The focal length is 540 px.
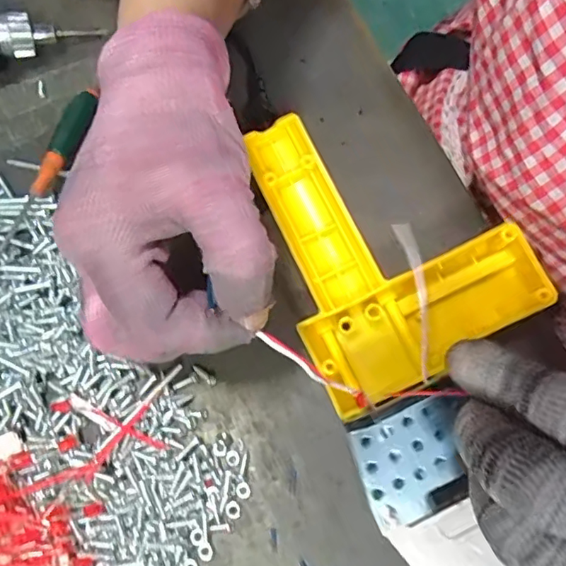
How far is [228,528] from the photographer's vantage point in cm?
25.2

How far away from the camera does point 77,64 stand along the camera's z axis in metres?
0.353

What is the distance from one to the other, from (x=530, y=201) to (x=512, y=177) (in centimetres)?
1.5

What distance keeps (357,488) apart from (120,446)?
0.380ft

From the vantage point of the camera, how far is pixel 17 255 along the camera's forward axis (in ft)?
0.986

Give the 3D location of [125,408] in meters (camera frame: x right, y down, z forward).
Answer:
(-0.078, 0.062, 0.270)

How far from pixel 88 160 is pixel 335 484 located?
181 millimetres

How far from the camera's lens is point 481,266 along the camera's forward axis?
26.9cm

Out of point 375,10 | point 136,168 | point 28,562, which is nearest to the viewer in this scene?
point 136,168

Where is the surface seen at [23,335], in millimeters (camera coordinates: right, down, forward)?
(-136, 27, 284)

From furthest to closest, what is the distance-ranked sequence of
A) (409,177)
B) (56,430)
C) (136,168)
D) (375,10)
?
(375,10) > (409,177) > (56,430) > (136,168)

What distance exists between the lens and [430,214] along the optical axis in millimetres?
297

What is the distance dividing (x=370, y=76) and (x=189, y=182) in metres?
0.197

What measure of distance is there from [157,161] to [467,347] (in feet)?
0.431

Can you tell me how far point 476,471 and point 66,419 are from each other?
198 millimetres

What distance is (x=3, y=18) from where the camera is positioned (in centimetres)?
33.0

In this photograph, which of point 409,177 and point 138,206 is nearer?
point 138,206

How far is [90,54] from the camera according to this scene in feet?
1.166

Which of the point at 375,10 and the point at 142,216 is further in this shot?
the point at 375,10

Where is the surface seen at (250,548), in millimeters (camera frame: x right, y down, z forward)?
(-15, 123, 252)

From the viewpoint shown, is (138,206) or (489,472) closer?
(489,472)

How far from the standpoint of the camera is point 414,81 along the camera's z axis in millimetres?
393

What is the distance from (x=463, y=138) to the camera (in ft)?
1.132
